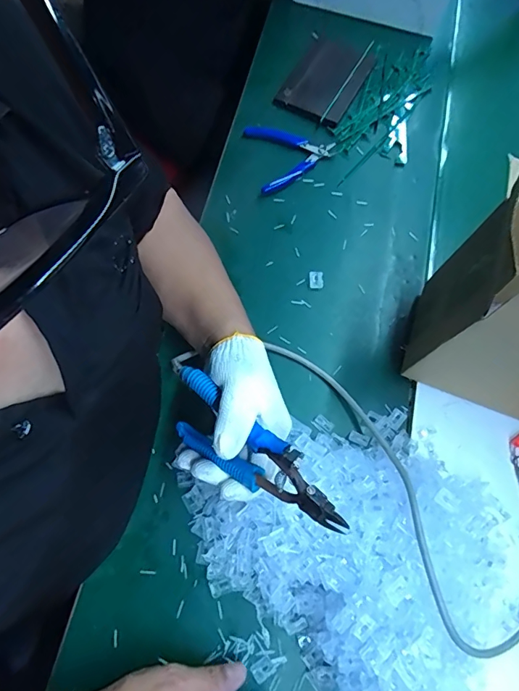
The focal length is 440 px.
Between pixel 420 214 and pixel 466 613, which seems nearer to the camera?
pixel 466 613

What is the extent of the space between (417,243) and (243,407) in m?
0.347

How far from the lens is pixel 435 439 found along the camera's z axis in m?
0.482

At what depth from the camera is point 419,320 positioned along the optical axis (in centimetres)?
51.2

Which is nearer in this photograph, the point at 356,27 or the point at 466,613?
the point at 466,613

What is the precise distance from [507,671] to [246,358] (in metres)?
0.378

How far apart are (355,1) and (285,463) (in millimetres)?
688

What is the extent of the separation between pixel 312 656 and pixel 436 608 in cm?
12.7

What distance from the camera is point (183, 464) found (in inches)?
16.36

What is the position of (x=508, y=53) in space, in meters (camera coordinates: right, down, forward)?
(0.448, -0.525, 0.798)

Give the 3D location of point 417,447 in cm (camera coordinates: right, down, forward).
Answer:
(16.9, 11.0, 47.5)

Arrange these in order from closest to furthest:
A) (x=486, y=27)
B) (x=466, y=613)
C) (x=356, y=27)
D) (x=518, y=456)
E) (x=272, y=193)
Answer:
(x=466, y=613) → (x=518, y=456) → (x=272, y=193) → (x=356, y=27) → (x=486, y=27)

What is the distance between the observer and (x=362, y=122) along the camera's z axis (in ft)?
2.025

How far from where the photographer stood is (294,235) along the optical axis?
0.563 meters

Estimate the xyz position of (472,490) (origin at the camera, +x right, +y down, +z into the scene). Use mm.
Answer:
(215, 146, 449)

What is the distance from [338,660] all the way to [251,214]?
1.600 ft

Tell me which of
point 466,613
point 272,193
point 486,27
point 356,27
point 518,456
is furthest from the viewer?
point 486,27

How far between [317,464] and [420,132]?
1.597 feet

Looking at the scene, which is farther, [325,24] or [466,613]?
[325,24]

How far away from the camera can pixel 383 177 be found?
61.1 centimetres

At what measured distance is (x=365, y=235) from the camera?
57.2 cm

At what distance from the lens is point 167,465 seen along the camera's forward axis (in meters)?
0.468

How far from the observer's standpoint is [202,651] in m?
0.421
